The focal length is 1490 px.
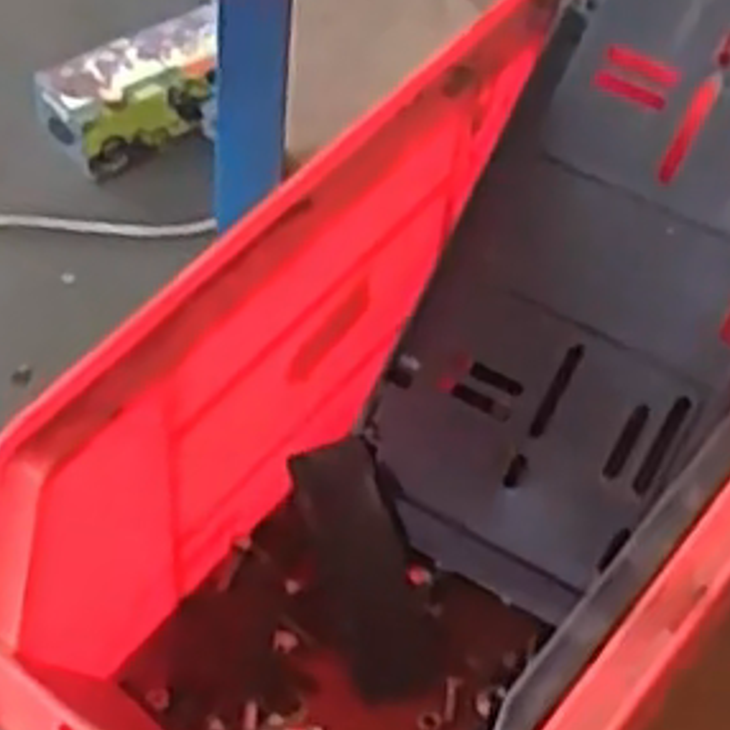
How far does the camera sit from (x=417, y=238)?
0.613 m

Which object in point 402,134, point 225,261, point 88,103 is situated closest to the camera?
point 225,261

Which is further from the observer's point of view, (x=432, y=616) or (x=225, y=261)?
(x=432, y=616)

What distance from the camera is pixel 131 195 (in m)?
1.519

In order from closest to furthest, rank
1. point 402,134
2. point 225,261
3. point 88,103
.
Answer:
point 225,261, point 402,134, point 88,103

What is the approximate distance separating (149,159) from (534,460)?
1002mm

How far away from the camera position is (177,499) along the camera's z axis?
56.1cm

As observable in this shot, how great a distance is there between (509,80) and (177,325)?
0.199m

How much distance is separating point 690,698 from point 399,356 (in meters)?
0.189

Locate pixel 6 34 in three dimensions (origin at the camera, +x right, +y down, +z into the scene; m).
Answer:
(-0.396, -0.364, 1.649)

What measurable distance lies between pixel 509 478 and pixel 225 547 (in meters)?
0.121

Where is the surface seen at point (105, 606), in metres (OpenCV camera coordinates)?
(-0.098, 0.091, 0.555)

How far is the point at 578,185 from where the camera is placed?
621 millimetres

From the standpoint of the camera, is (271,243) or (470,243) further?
(470,243)

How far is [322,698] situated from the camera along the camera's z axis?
596 mm

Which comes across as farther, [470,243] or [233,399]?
[470,243]

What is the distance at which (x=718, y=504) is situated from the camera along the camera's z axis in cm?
47.9

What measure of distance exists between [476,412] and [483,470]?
0.97 inches

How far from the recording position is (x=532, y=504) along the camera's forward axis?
61.0 cm

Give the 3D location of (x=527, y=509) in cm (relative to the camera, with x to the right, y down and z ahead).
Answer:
(6.7, 5.9, 61.0)

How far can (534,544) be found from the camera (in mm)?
610

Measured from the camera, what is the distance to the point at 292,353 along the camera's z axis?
1.890 ft

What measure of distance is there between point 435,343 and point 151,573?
156mm
